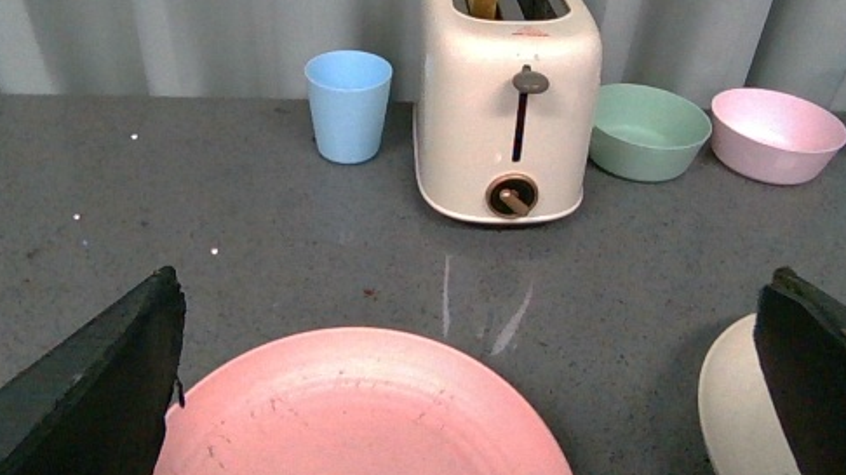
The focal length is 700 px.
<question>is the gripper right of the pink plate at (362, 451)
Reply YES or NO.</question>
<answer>YES</answer>
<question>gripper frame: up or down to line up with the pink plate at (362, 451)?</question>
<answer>down</answer>
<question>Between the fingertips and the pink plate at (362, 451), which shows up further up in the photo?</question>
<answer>the fingertips</answer>
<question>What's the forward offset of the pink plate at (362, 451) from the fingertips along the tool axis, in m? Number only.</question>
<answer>0.167</answer>
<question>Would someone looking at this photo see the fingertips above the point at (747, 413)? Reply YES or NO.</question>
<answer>YES</answer>
